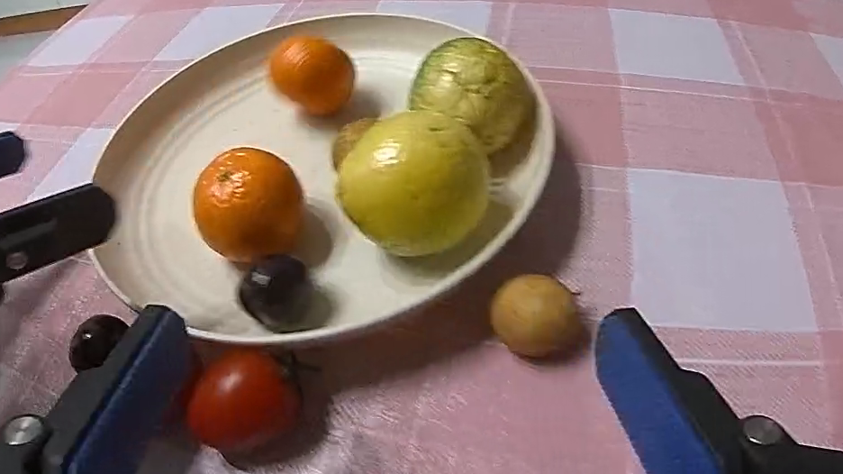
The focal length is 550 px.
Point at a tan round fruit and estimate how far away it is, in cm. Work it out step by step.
Pixel: (533, 315)
Edges: (492, 328), (580, 307)
Apparent size = sqrt((580 - 492)^2 + (328 - 307)^2) = 90 px
Actual size: about 2.7 cm
Distance from the camera = focal length * actual size / apparent size = 550 * 2.7 / 90 = 16.5 cm
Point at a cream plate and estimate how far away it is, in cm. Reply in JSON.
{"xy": [150, 168], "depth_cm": 24.9}
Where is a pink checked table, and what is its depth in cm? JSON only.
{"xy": [727, 123], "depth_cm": 23.0}
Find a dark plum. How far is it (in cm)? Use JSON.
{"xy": [276, 289], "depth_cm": 17.0}
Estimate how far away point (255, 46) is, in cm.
29.1
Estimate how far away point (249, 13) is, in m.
0.380
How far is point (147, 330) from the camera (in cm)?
9.4
